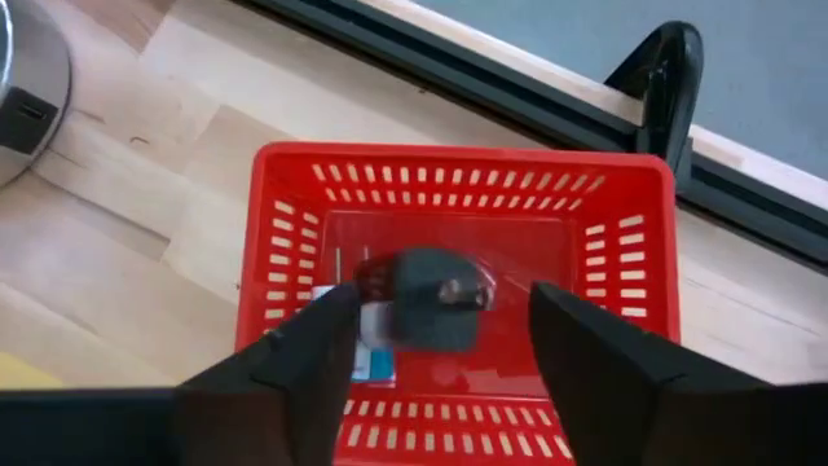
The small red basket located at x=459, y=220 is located 9.5 cm from the end effector's fingertips.
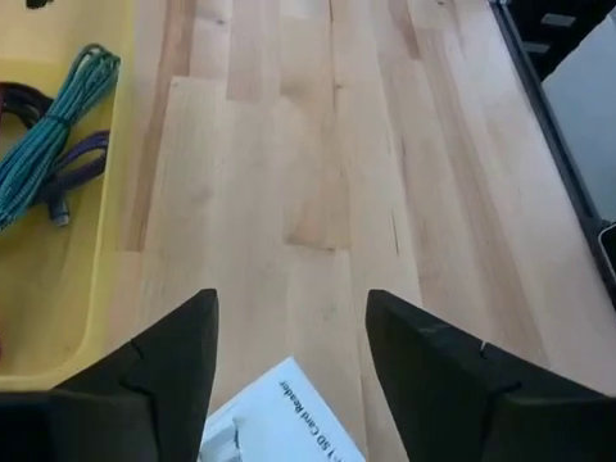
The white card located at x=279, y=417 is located 14.8 cm from the end effector's fingertips.
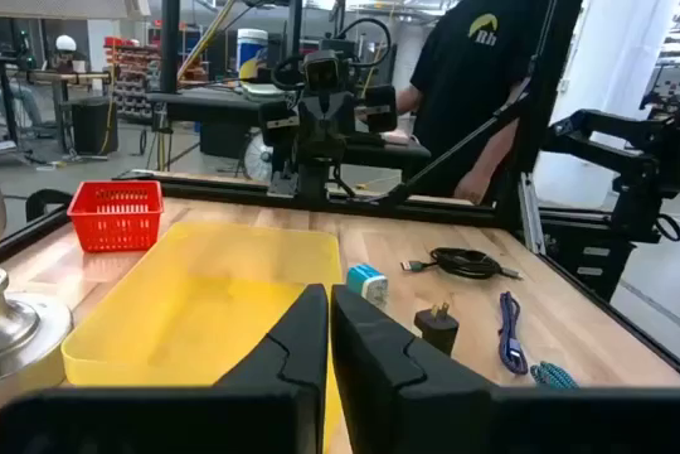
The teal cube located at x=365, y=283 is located 34.2 cm from the end effector's fingertips.
